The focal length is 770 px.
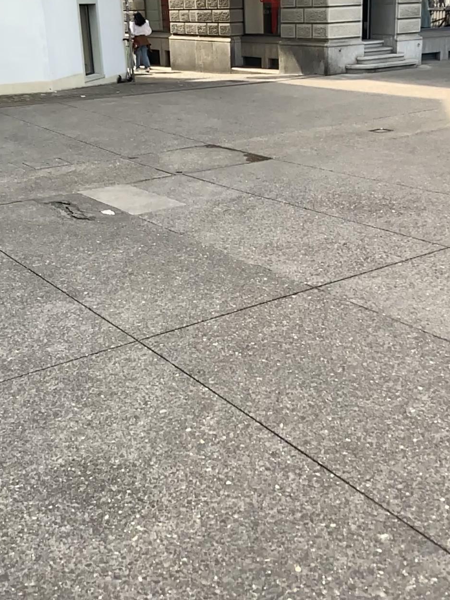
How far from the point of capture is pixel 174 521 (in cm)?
237

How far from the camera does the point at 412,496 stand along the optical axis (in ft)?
7.95

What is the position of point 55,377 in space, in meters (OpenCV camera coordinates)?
(-0.71, 0.33, 3.29)

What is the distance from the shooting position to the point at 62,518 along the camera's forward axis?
2405 mm

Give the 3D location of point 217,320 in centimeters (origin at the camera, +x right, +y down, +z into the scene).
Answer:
(-4, 10, 380)

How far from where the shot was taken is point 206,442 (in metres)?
2.77

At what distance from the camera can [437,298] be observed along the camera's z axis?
3.92m

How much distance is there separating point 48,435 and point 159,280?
1.62 metres

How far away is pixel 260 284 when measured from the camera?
4226 mm

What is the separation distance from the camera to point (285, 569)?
7.07ft

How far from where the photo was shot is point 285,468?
2.61 meters

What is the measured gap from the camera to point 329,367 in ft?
10.8

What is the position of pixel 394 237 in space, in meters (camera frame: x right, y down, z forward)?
(1.08, -0.40, 4.87)
